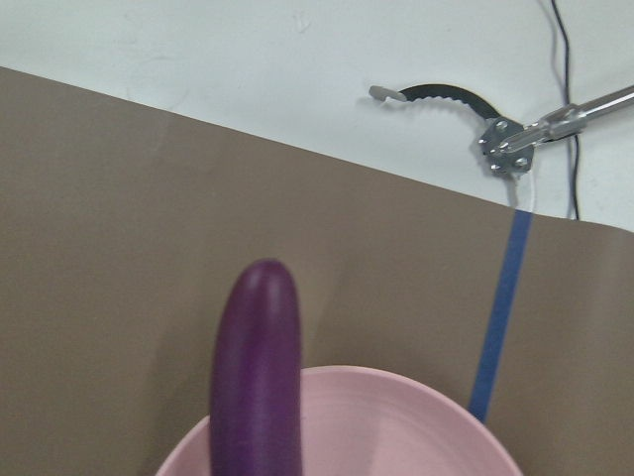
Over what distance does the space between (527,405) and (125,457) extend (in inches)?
8.66

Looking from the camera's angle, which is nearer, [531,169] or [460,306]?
[460,306]

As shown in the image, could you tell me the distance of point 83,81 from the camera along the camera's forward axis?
0.435 metres

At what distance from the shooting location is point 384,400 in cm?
23.8

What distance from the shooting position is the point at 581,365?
25.3cm

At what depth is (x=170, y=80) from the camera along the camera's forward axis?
43.2 centimetres

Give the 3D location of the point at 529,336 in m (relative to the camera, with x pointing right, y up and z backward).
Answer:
(0.119, -0.054, -0.258)

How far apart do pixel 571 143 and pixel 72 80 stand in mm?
460

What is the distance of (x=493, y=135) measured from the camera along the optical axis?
39.8cm

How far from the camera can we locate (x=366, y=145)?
0.407 m

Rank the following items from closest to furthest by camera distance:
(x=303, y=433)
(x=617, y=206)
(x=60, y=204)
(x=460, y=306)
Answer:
(x=303, y=433) → (x=460, y=306) → (x=60, y=204) → (x=617, y=206)

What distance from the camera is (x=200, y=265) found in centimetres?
27.7

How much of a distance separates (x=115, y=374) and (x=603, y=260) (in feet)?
0.948

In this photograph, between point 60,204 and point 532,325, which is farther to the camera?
point 60,204

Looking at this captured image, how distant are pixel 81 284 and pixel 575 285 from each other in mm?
290

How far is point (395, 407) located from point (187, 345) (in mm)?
121

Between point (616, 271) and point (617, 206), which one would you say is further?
point (617, 206)

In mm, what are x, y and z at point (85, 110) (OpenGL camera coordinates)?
(-155, 87, -308)

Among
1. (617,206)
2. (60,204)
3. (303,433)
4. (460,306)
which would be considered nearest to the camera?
(303,433)

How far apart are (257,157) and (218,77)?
0.177 metres

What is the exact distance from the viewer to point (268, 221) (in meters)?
0.283

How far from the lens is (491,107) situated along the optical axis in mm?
406

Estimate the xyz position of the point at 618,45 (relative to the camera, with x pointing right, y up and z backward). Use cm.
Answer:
(28.2, 18.2, -42.7)
